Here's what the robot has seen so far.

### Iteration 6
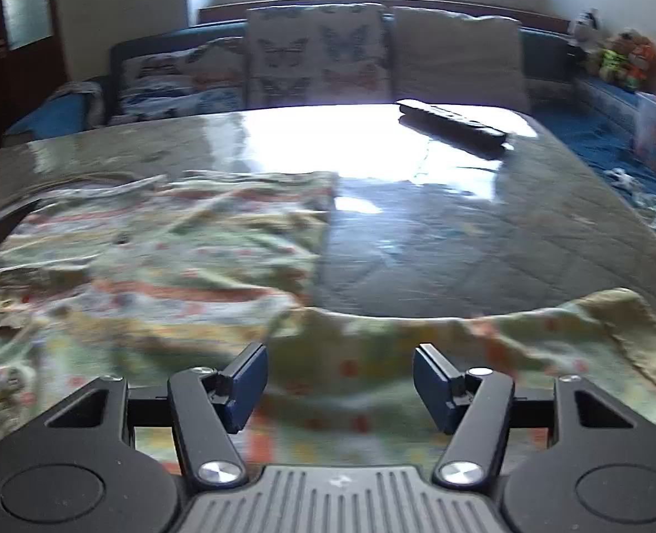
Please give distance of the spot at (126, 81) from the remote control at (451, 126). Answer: approx. 173.4 centimetres
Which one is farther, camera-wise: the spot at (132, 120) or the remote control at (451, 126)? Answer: the spot at (132, 120)
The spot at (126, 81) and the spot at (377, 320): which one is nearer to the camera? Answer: the spot at (377, 320)
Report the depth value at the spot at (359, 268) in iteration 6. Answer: approx. 28.2 centimetres
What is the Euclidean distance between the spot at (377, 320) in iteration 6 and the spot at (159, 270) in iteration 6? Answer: approx. 16.2 centimetres

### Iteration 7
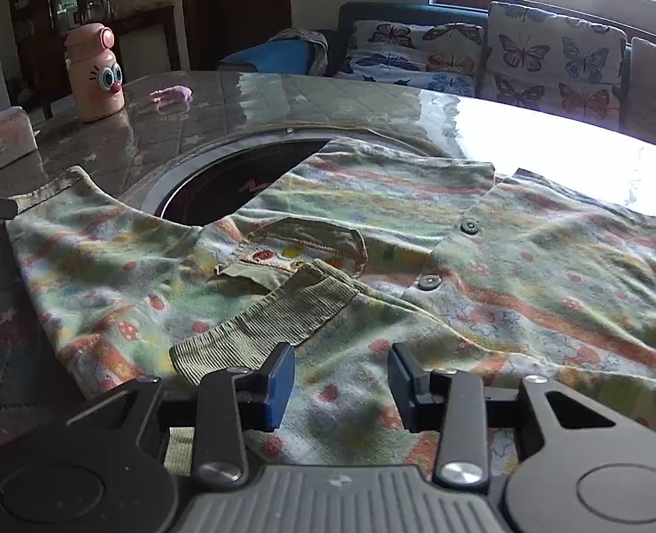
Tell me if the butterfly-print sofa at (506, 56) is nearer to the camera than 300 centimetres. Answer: yes
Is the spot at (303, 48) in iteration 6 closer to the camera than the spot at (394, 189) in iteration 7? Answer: no
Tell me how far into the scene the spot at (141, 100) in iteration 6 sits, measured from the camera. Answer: approx. 156.1 centimetres
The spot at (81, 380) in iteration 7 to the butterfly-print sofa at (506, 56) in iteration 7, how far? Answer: approx. 178.0 centimetres
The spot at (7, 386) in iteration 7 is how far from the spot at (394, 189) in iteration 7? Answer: approx. 31.9 centimetres
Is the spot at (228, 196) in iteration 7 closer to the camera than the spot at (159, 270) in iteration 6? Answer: no
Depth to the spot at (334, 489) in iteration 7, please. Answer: approx. 5.2 centimetres
